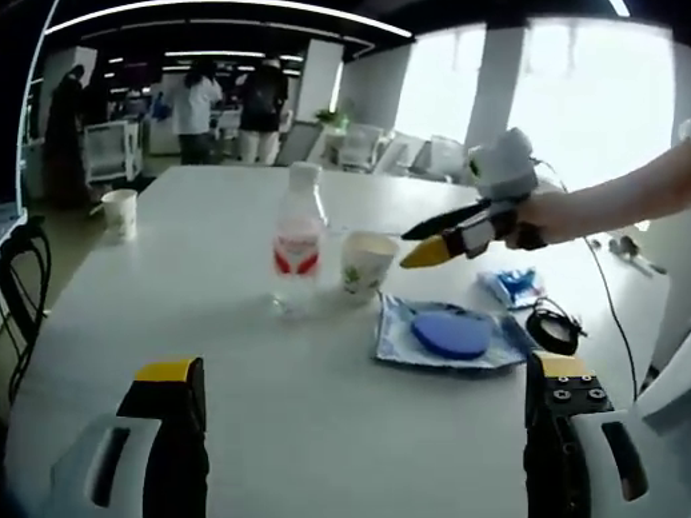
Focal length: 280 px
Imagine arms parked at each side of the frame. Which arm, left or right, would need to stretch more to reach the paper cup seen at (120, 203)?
right

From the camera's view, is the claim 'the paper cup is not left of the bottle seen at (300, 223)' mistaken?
yes

